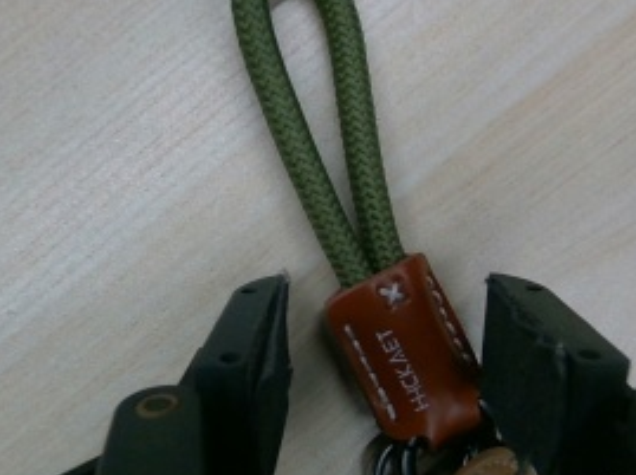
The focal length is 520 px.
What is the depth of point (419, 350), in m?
0.100
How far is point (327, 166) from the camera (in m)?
0.106
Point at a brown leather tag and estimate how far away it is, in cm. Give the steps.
Pixel: (391, 317)
Edges: (369, 279), (453, 438)
Apparent span = √((453 − 369)² + (438 − 279)²) = 180 px
Physical span ≈ 3.4 cm
Depth = focal length × physical span / apparent span = 520 × 3.4 / 180 = 9.8 cm
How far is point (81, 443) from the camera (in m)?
0.105
